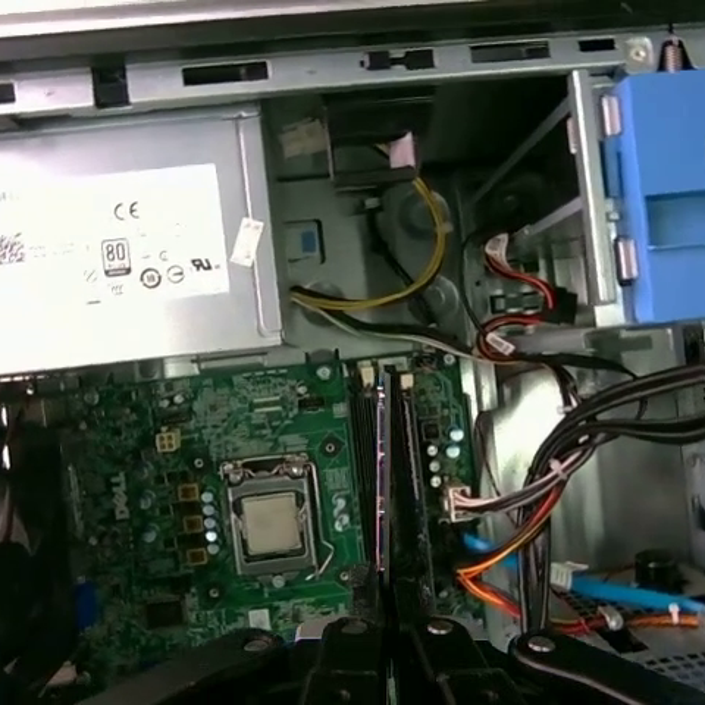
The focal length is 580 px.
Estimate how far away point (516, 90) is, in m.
0.203
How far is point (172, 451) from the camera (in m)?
0.330
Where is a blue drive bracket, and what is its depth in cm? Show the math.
Location: (682, 169)
Opposite edges: (676, 72), (702, 317)
Apparent span = sqrt((702 - 676)**2 + (317 - 72)**2) = 246 px
True span ~ 8.0 cm
Depth = focal length * true span / apparent span = 580 * 8.0 / 246 = 18.9 cm
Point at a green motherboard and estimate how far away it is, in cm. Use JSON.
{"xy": [212, 492], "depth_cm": 32.7}
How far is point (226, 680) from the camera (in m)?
0.094
